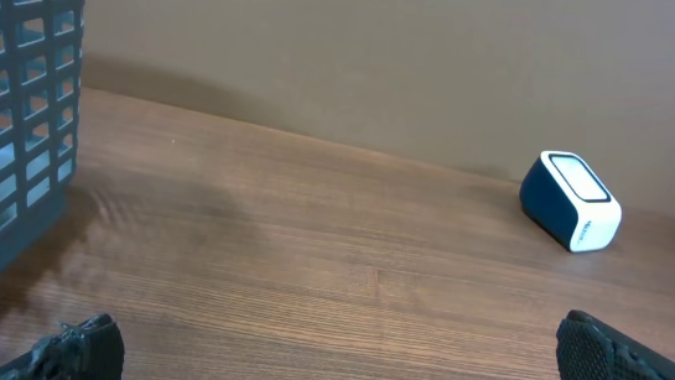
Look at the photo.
Measured from the camera, the farther of the surface at (649,150) and the surface at (74,279) is the surface at (649,150).
Measured from the camera, the farther of the surface at (154,79) and the surface at (263,327) is the surface at (154,79).
Of the two, the surface at (58,279) and the surface at (660,192), the one nearest the camera is the surface at (58,279).
